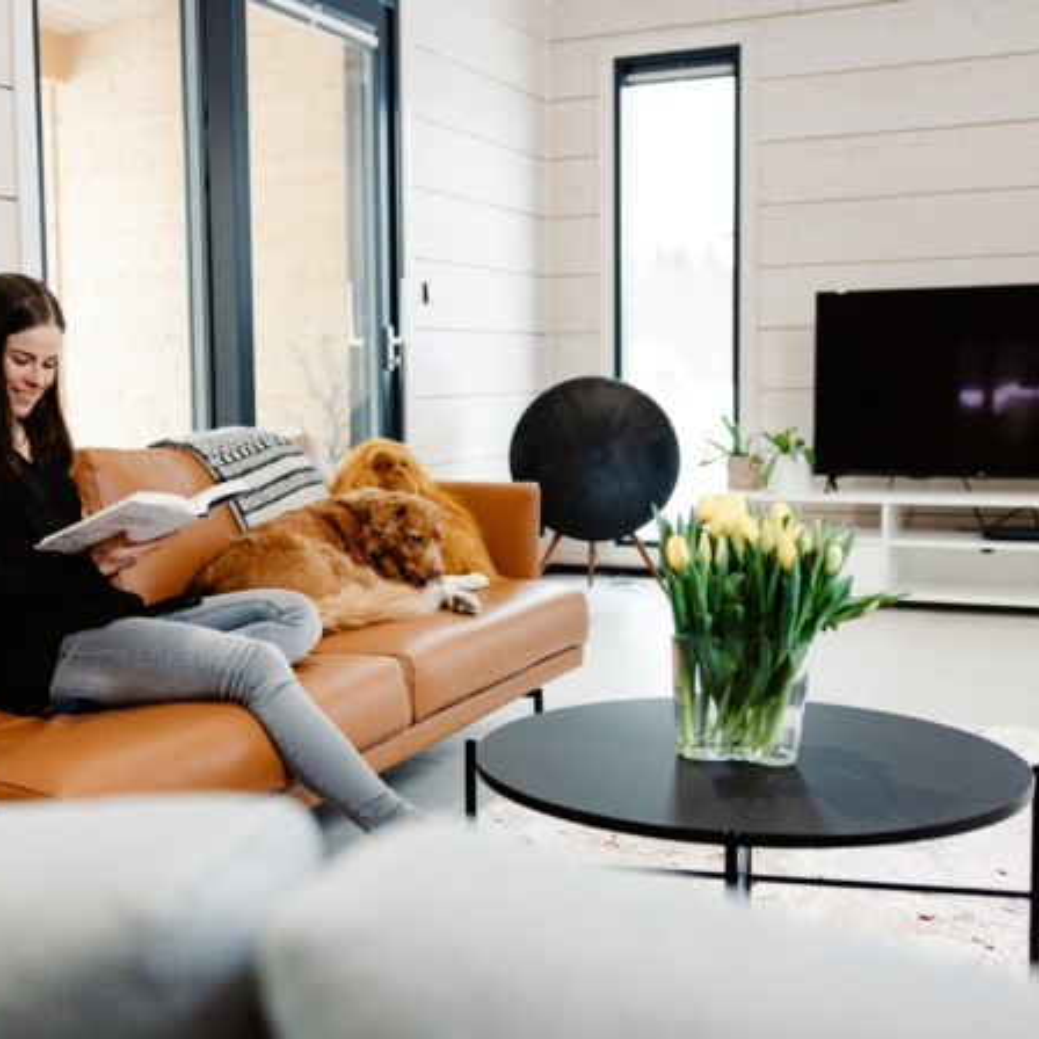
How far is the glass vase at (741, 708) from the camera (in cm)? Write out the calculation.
Edges: (673, 700), (807, 700)
True span ≈ 19.1 cm
Span in pixels = 807 − 673 = 134 px
Focal length ≈ 1480 px
Depth = focal length × true span ÷ span in pixels = 1480 × 19.1 ÷ 134 = 211.0 cm
